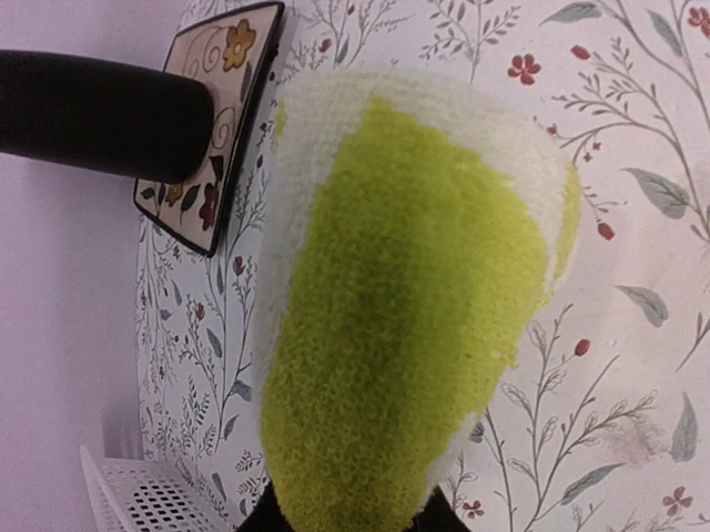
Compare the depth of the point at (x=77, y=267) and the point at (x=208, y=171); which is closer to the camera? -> The point at (x=208, y=171)
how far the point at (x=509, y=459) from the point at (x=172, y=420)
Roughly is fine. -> 36 cm
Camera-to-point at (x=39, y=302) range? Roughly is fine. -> 33 cm
